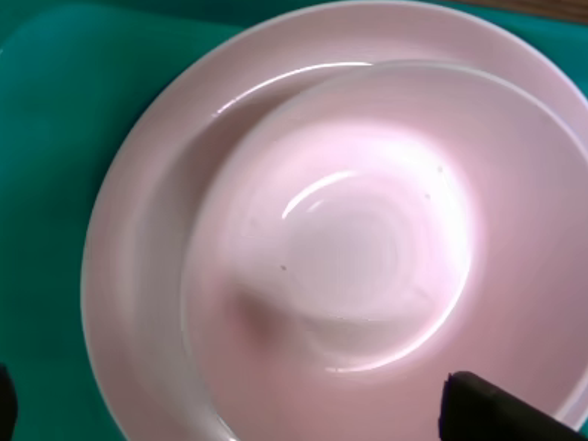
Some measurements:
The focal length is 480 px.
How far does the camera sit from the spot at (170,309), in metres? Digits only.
0.167
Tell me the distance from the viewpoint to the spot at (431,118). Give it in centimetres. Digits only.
16.6
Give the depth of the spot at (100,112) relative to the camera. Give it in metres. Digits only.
0.158
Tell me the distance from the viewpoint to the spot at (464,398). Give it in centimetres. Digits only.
9.3
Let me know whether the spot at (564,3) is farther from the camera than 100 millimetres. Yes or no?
yes
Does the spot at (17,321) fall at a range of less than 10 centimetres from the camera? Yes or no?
no
